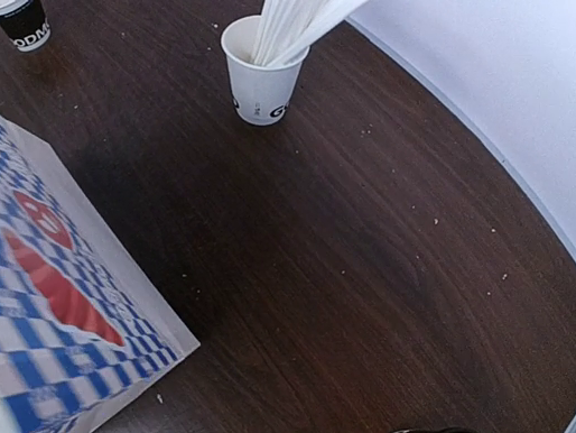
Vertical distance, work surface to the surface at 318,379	0.0 in
